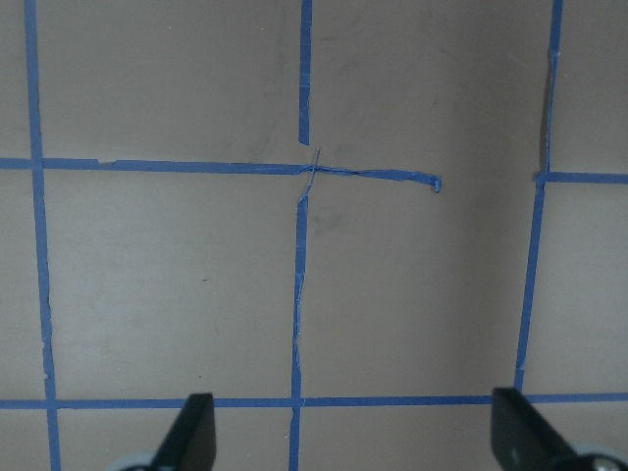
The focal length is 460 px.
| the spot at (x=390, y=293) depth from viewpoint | 0.466 meters |
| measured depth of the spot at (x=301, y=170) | 0.438 meters |
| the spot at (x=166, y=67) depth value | 0.413 meters |
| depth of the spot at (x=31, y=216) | 0.427 meters |
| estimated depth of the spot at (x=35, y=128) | 0.413 meters |
